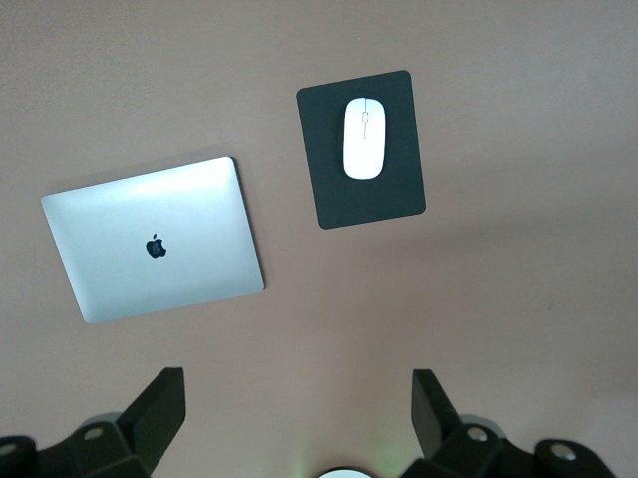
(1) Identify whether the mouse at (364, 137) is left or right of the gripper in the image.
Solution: I'm going with right.
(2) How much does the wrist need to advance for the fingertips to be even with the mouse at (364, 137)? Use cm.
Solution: The mouse at (364, 137): 39 centimeters.
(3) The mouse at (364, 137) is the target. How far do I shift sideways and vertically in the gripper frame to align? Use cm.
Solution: It's 7 centimeters right and 18 centimeters up in the gripper's frame.
